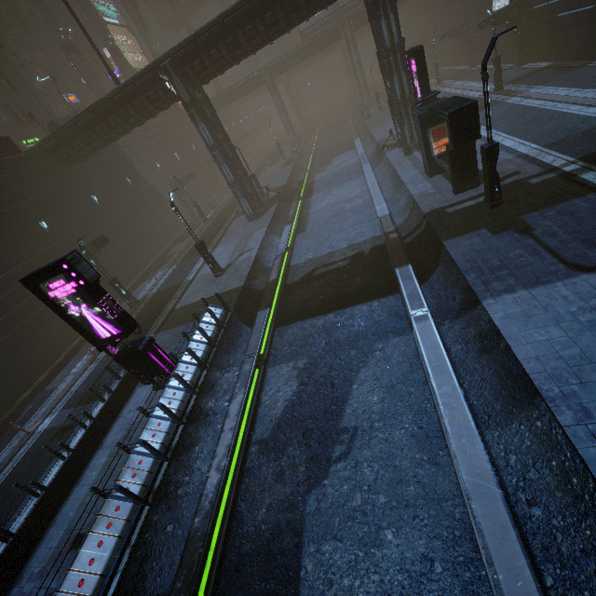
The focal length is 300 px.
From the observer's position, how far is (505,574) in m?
4.84

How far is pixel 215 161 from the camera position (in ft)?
76.8

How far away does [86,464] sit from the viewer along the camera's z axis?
1068cm

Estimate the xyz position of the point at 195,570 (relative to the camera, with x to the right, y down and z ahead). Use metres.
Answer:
(-2.36, 6.26, 6.85)

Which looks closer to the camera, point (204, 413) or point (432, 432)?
point (432, 432)

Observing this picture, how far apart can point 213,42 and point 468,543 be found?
25952 mm

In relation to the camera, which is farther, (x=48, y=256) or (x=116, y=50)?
(x=116, y=50)

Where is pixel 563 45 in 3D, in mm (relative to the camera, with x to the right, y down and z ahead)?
(20674, -19660, 23172)

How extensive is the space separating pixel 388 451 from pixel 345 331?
196 inches

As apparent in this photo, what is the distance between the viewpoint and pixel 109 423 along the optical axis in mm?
11836

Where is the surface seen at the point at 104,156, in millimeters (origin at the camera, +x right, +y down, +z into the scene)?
(-18926, -13818, 29188)

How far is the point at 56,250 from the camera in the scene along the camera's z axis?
881 inches

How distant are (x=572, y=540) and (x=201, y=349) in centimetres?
1174

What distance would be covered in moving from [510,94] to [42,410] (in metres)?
37.1

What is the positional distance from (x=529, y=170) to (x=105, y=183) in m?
33.0

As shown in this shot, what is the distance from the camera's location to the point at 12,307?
19.0m

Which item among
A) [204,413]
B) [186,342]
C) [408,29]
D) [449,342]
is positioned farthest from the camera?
[408,29]

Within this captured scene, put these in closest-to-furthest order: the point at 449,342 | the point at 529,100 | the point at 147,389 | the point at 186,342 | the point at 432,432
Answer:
the point at 432,432
the point at 449,342
the point at 147,389
the point at 186,342
the point at 529,100

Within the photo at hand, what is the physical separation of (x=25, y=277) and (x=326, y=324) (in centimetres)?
1056

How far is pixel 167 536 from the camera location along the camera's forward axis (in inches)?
316

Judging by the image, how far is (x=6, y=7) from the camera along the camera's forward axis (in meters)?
36.5

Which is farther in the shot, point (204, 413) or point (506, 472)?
point (204, 413)

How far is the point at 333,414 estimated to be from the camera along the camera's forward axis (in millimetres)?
9266
